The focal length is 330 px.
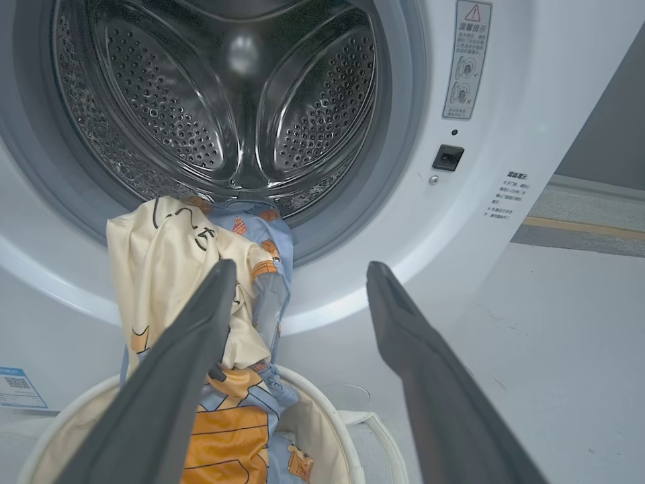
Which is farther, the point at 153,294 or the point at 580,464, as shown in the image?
the point at 580,464

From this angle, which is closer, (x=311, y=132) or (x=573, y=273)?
(x=311, y=132)

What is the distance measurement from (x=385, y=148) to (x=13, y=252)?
0.367 metres

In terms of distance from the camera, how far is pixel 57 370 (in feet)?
1.291

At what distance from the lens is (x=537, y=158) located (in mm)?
286

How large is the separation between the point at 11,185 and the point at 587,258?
164.6cm

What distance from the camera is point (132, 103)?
21.29 inches

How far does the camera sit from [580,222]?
49.75 inches

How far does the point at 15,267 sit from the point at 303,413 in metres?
0.345

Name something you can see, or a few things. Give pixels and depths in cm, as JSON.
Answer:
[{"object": "blue sticker", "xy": [8, 385], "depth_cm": 40.9}]

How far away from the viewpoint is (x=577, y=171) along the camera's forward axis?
1.505 metres

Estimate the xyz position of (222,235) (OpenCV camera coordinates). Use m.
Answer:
(-0.110, -0.007, 0.357)

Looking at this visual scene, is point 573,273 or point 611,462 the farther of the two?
point 573,273

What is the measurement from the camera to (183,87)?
556mm

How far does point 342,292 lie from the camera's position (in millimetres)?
383

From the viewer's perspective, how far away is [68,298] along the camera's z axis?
0.332 metres

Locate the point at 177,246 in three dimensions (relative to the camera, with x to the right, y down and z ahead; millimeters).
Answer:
(-146, 5, 324)

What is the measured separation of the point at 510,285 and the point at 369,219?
0.893 meters
